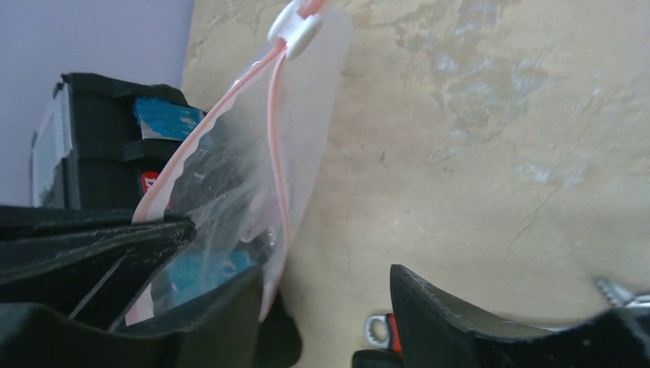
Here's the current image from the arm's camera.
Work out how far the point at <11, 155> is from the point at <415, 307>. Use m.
0.639 m
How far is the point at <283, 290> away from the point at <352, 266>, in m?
0.109 m
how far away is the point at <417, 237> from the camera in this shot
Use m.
0.315 m
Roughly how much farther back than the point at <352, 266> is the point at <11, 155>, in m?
0.133 m
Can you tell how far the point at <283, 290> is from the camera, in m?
0.414 m
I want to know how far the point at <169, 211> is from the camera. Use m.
0.162 m
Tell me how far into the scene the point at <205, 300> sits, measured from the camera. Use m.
0.094 m
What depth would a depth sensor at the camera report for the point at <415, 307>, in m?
0.104 m
